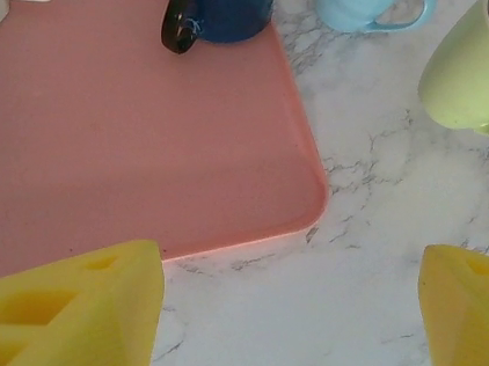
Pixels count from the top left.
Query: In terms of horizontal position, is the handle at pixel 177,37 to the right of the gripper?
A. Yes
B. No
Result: B.
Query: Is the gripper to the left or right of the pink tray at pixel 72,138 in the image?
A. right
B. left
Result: A.
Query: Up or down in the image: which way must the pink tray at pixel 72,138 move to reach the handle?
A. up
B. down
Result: A.
